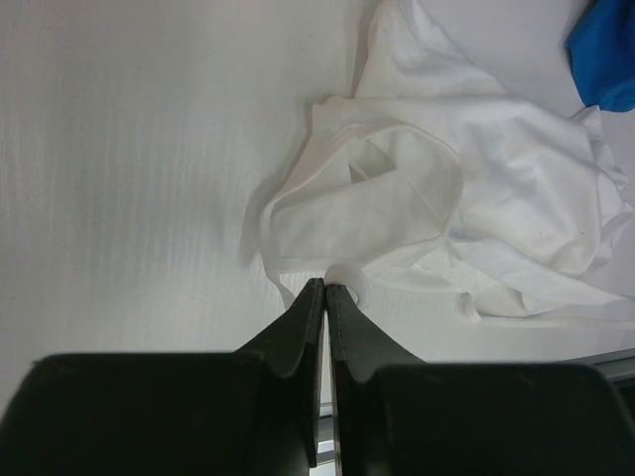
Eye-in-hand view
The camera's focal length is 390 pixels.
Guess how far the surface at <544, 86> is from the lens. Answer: About 10.7 inches.
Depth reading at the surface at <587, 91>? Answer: About 11.3 inches.
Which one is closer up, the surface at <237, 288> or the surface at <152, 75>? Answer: The surface at <152, 75>.
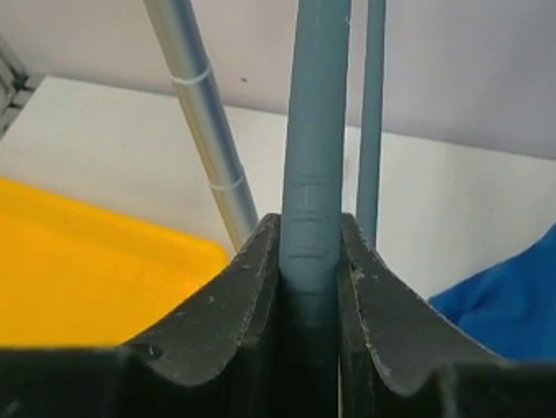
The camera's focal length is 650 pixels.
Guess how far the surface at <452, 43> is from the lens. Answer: About 23.0 inches.
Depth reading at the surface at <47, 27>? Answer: About 30.3 inches.
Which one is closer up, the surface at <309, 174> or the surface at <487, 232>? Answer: The surface at <309, 174>.
